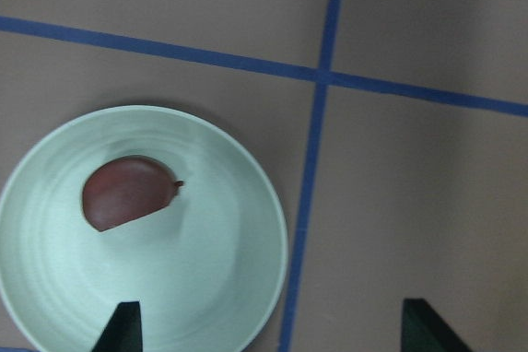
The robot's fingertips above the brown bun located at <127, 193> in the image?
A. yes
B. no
B.
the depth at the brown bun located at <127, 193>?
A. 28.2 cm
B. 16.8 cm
A.
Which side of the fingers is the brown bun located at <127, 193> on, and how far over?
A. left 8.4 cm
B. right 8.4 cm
A.
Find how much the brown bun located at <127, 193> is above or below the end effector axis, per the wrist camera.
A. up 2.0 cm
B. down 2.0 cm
A.
